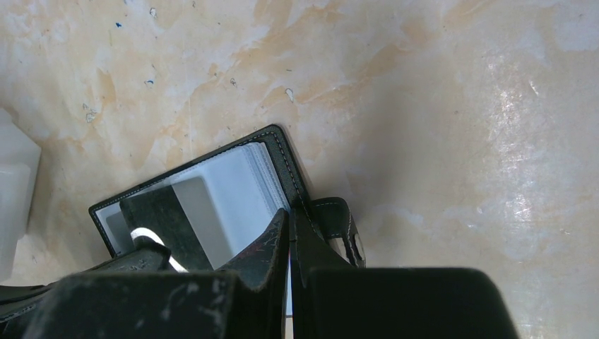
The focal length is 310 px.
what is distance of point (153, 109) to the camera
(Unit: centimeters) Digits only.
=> 17.2
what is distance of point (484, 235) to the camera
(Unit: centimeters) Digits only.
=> 12.7
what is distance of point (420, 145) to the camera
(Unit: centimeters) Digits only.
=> 12.7
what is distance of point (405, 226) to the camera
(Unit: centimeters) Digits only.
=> 13.8
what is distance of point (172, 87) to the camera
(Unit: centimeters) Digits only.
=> 16.3
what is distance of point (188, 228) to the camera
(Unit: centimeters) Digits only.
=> 18.0
